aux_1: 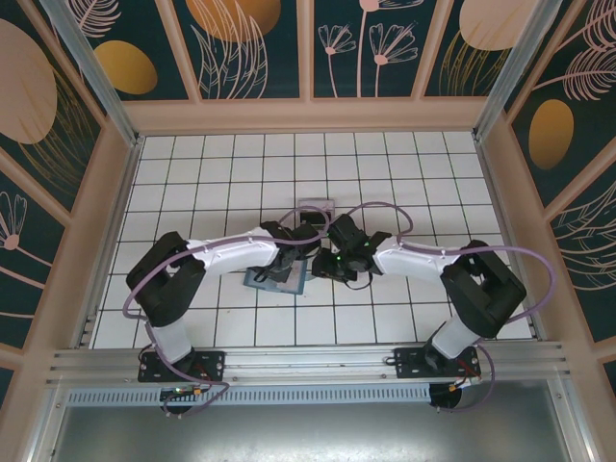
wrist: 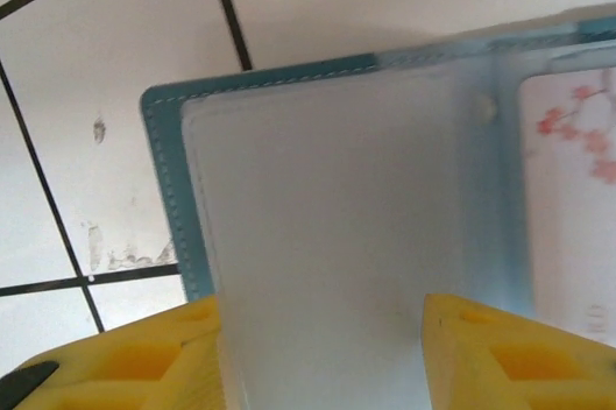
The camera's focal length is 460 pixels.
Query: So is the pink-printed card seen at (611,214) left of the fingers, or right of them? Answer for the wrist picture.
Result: right
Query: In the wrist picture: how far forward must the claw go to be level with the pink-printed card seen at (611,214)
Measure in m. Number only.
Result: 0.013
